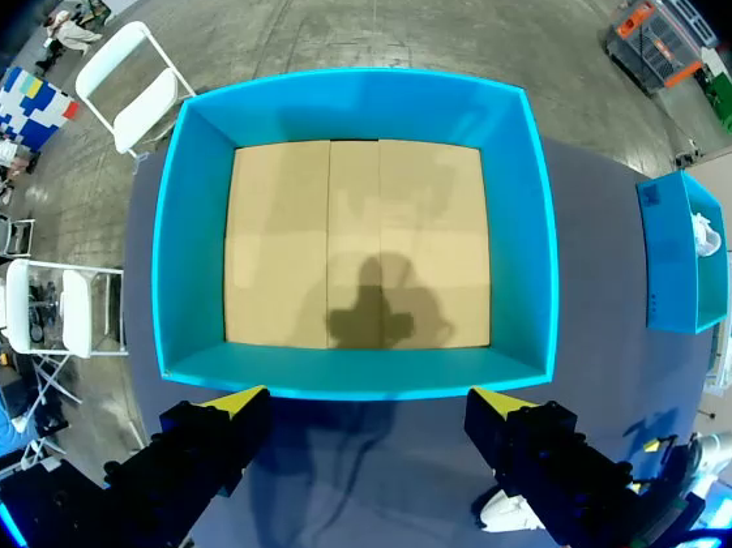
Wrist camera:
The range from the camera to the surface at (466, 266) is 33.9 centimeters.
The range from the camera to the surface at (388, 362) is 28.3 centimeters.
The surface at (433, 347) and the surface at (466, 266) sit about 11.2 centimeters from each other.
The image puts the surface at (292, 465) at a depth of 33.1 centimeters.
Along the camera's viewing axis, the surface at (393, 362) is 28.2 centimeters out.
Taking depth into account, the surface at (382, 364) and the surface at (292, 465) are 23.7 centimeters apart.
